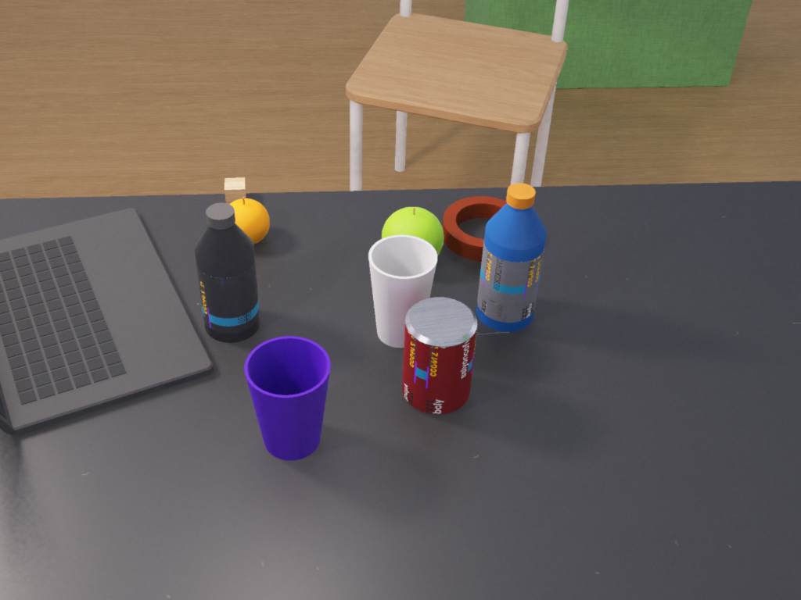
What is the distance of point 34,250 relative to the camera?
1.238 metres

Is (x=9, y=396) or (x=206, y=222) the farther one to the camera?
(x=206, y=222)

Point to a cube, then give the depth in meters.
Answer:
(235, 189), 1.323 meters

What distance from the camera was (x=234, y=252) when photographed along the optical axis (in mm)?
1071

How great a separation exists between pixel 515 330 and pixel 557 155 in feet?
5.823

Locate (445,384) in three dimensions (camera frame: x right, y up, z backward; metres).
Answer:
(0.047, -0.088, -1.038)

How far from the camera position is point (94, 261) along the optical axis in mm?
1228

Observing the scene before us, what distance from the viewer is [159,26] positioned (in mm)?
3375

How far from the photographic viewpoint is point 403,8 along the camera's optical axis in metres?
2.459

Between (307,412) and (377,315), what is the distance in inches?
7.76

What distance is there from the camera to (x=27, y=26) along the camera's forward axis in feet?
10.964

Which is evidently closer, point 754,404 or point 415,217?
point 754,404

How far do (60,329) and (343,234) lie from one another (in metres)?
0.372

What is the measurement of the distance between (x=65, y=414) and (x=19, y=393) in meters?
0.061

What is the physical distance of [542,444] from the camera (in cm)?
104.8

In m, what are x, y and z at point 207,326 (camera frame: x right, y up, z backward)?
(-0.220, -0.030, -1.145)

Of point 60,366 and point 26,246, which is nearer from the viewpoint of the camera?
point 60,366

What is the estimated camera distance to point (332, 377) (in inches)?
43.71

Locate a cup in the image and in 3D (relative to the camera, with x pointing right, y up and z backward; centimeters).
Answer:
(399, 289), at (-0.1, 1.1, -107.7)
